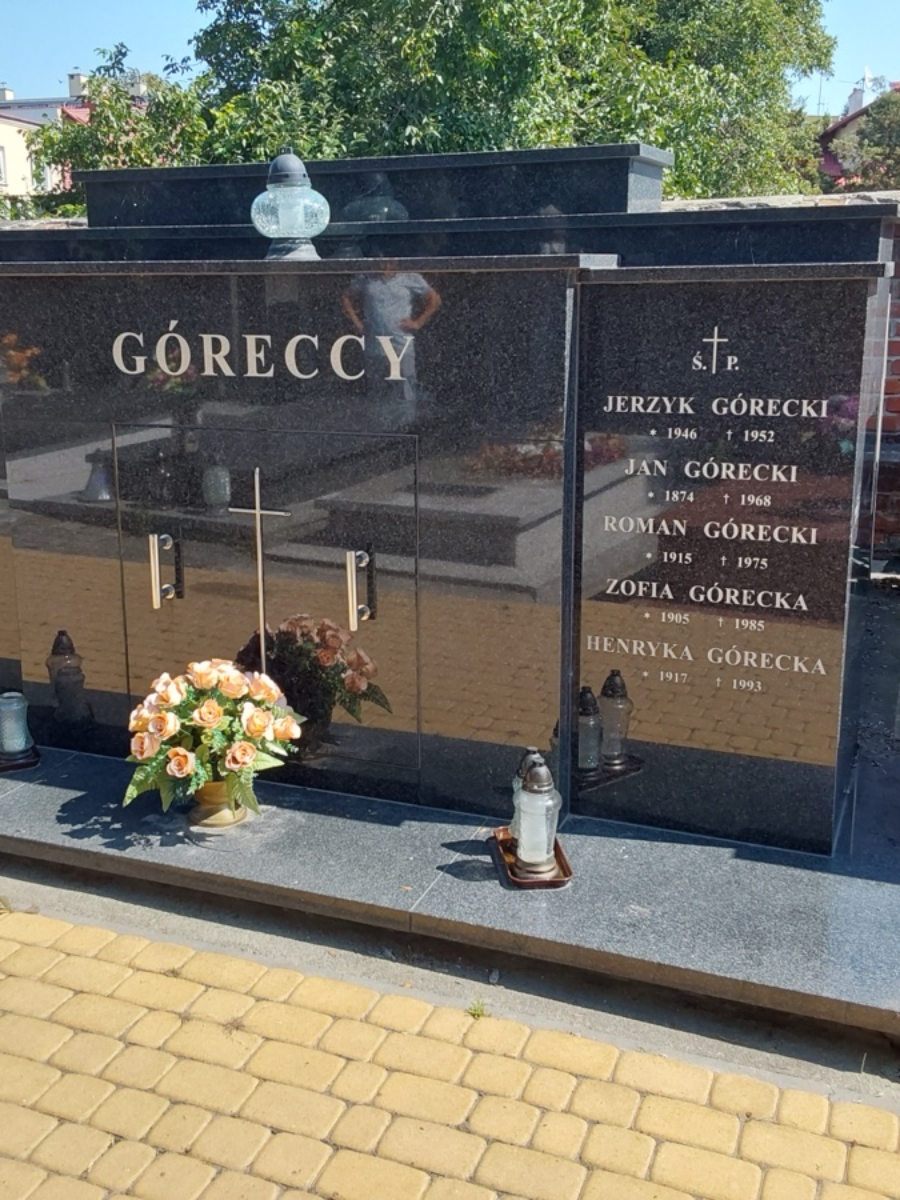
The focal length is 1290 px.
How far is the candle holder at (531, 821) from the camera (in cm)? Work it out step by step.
Edges: (525, 754), (543, 888)
True size ~ 31.1 cm
Size in the image = sqrt((543 - 525)**2 + (888 - 754)**2) = 135 px
Distance = focal length * true size / size in the image = 1290 * 31.1 / 135 = 297.2 cm
